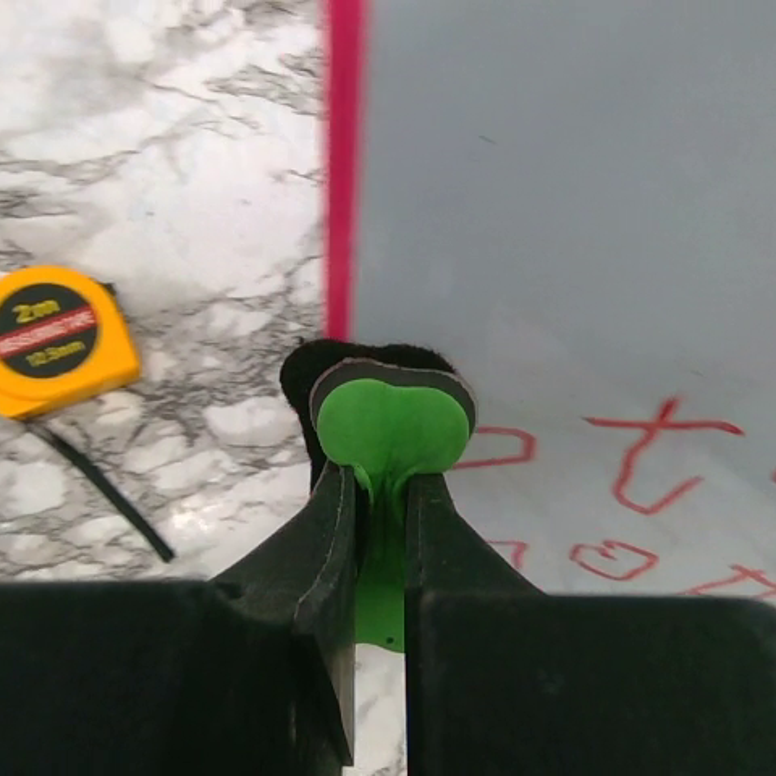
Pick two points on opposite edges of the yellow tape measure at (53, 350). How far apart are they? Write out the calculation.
Physical size ≈ 5.7 cm
Edges: (24, 270), (72, 402)
Apparent size = sqrt((72 - 24)^2 + (402 - 270)^2) = 140 px
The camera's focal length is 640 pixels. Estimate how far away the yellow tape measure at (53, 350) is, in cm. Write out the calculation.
Depth = focal length * physical size / apparent size = 640 * 5.7 / 140 = 26.1 cm
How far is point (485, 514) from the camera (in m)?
0.20
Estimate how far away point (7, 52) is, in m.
0.29
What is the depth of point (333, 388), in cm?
12.8
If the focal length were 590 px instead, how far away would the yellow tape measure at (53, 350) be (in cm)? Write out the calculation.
Depth = focal length * physical size / apparent size = 590 * 5.7 / 140 = 24.0 cm
